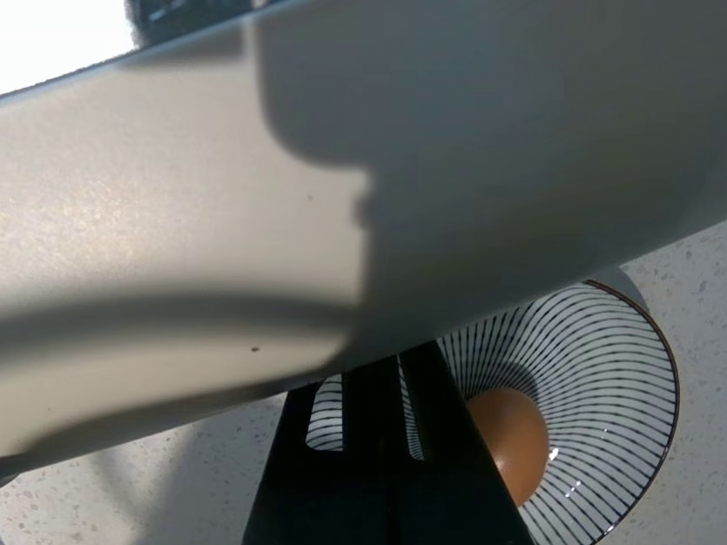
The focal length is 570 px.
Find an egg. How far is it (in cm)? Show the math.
Pixel: (505, 414)
Edge pixels: (493, 389), (539, 482)
Apparent size = sqrt((539 - 493)^2 + (482 - 389)^2) = 104 px
Physical size: about 4.2 cm
Depth = focal length * physical size / apparent size = 570 * 4.2 / 104 = 23.0 cm
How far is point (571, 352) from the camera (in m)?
0.25
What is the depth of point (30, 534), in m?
0.27
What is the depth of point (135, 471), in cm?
26.1
